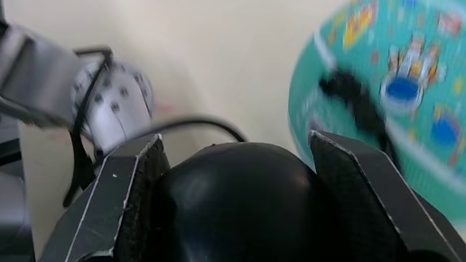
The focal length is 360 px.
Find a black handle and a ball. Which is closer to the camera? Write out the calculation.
Black handle: pixel (241, 225), depth: about 7.1 cm
Ball: pixel (417, 79), depth: about 19.8 cm
Comparison: 7.1 < 19.8
Answer: black handle
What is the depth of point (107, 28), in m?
0.40
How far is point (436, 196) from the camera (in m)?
0.21
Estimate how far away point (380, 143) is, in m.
0.20
